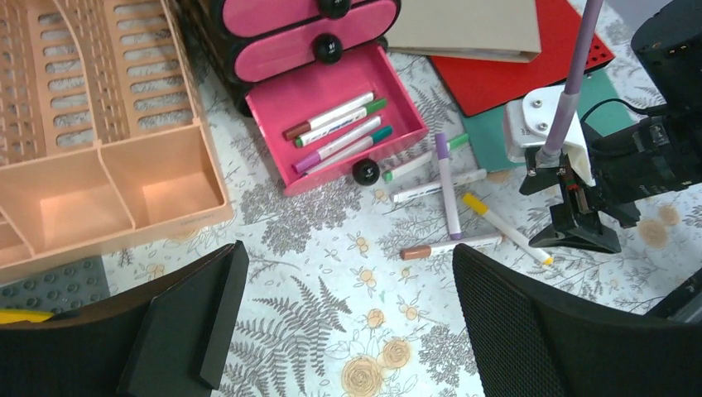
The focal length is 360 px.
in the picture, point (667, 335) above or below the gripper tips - below
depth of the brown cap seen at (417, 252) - 15.1 inches
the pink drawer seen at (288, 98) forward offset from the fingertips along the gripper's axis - 10.9 inches
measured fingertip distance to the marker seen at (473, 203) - 11.8 inches
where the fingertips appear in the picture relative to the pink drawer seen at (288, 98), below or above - below
